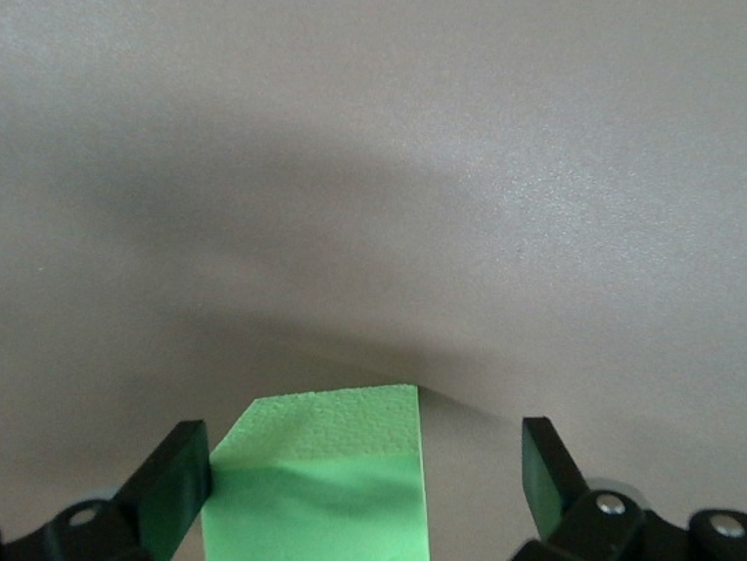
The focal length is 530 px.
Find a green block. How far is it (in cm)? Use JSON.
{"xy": [319, 477], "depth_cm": 13.7}
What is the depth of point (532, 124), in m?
0.189
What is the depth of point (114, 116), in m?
0.186
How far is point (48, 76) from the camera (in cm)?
18.5
